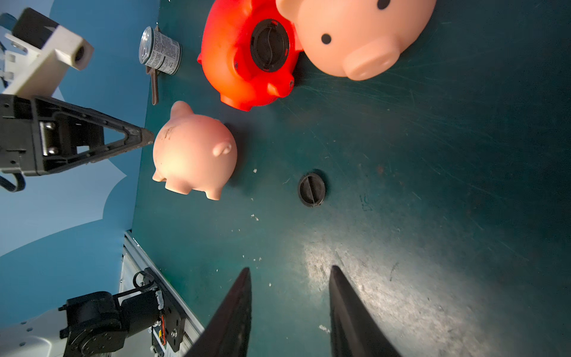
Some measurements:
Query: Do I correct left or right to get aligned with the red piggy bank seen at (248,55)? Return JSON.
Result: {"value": "left"}
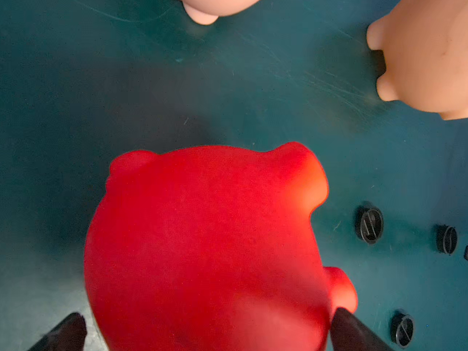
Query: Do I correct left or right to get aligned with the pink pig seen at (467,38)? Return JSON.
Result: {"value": "right"}
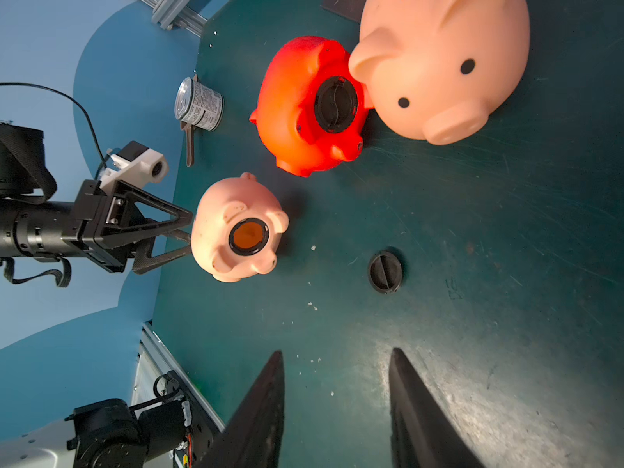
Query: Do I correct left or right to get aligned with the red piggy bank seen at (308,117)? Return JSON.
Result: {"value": "left"}
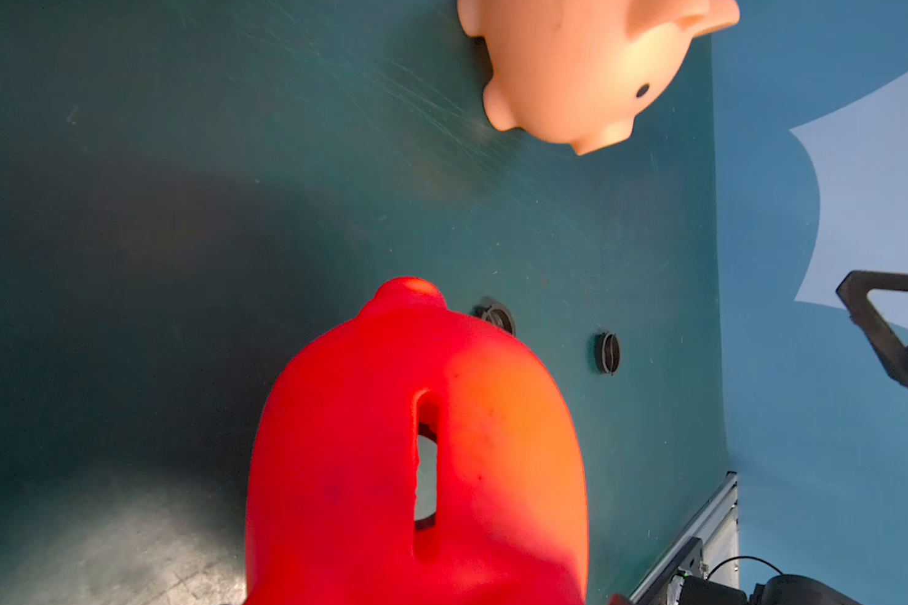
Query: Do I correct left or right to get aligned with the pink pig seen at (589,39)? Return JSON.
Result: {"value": "right"}
